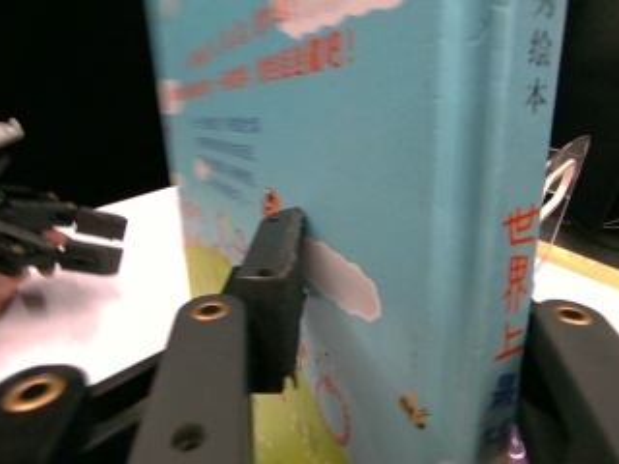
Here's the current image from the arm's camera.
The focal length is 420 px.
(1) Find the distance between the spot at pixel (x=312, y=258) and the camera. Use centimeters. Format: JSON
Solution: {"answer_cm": 10.4}
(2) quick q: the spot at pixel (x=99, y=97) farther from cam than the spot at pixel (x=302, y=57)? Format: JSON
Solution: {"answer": true}
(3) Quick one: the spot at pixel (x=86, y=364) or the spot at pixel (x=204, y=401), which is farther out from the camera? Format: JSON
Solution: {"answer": "spot at pixel (x=86, y=364)"}
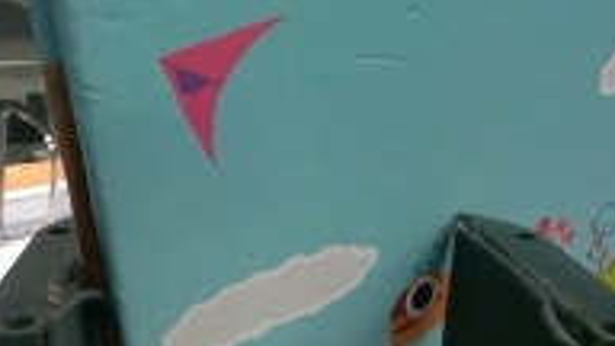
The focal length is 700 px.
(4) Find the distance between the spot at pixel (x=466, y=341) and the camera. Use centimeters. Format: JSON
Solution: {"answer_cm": 9.4}
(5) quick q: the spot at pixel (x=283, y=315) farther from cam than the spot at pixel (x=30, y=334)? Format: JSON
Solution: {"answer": true}
